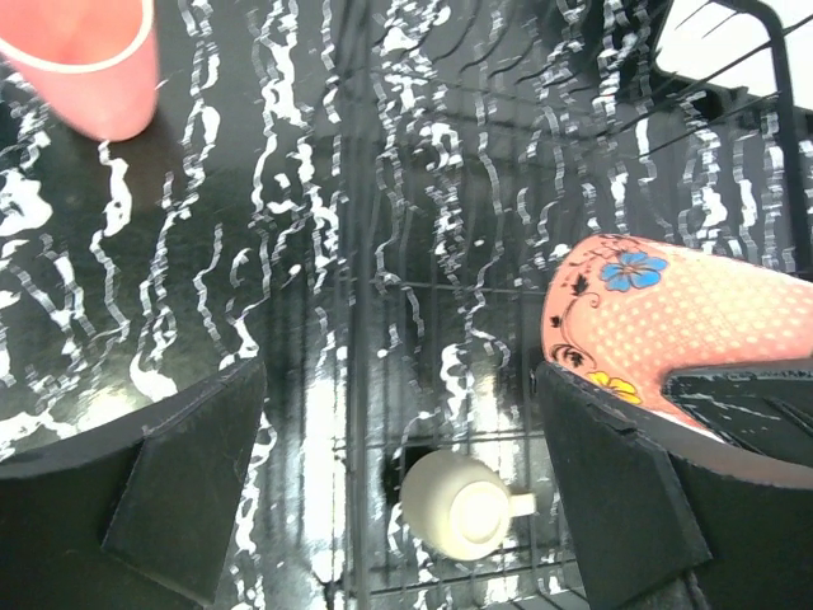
Input: With the camera turned upside down around its lens axis, which side of the pink cup would the mug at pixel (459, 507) be on, right or left?
1) right
2) left
Output: 2
Input: If I nudge the mug closer to the pink cup, which way does it travel in the photo, left or right?
1) right
2) left
Output: 2
